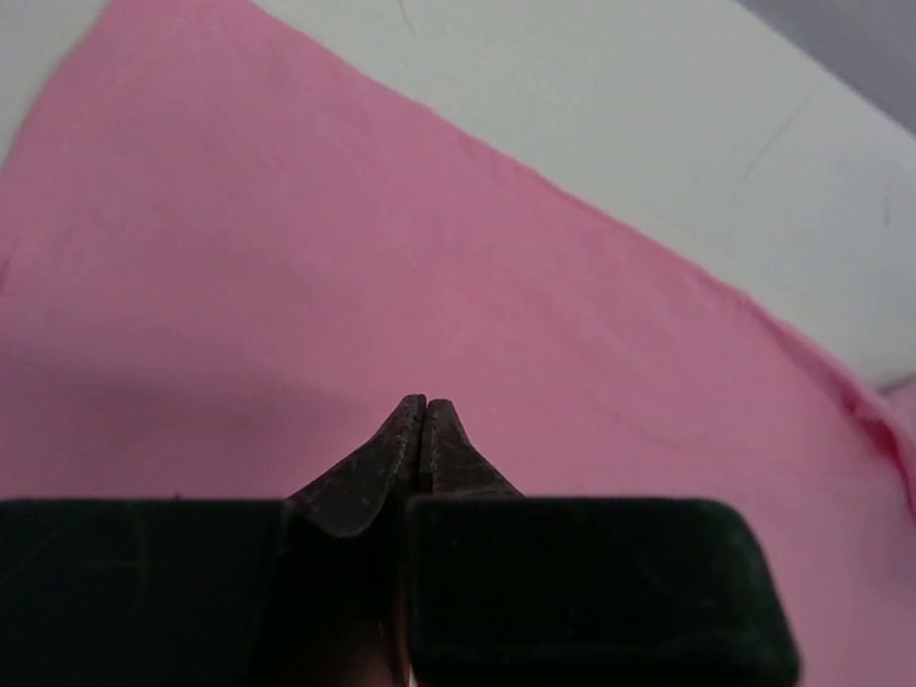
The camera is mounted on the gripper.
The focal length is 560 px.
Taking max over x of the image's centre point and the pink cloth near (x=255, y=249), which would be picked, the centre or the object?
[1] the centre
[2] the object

1

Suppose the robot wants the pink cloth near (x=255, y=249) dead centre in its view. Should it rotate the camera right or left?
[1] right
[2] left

2

